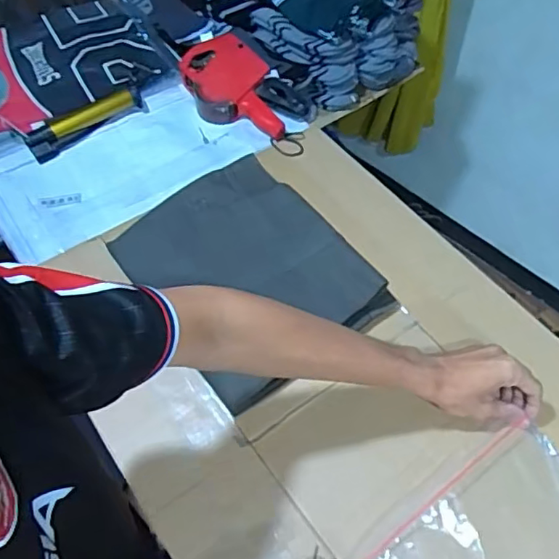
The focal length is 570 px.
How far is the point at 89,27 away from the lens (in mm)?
1018

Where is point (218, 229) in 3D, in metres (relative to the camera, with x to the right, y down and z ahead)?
(-0.083, -0.067, 0.769)

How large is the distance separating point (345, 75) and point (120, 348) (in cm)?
86.5

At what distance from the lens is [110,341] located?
0.368 metres

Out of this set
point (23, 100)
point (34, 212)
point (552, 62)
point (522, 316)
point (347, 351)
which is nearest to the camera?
point (347, 351)

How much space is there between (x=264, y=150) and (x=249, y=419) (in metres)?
0.430

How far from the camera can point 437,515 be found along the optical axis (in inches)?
22.32

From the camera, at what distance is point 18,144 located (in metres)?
0.865

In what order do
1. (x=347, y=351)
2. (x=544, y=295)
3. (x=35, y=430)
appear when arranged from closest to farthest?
(x=35, y=430) → (x=347, y=351) → (x=544, y=295)

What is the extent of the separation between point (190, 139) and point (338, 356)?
521 mm

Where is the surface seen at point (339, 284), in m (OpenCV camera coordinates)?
(0.074, 0.006, 0.707)

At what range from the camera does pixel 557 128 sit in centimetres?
174.0

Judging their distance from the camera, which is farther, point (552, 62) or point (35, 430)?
point (552, 62)

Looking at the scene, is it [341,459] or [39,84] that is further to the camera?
[39,84]

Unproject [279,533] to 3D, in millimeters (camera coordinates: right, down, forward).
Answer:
(0, 257, 577)

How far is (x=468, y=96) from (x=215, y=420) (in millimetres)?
1532

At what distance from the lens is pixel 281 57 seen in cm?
108.0

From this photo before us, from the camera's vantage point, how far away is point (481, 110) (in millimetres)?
1809

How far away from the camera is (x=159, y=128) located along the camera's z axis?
92.3 centimetres

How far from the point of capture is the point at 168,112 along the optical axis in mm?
935

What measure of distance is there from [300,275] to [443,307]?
0.189 m

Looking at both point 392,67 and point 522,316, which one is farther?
point 392,67

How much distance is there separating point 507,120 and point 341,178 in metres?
1.213
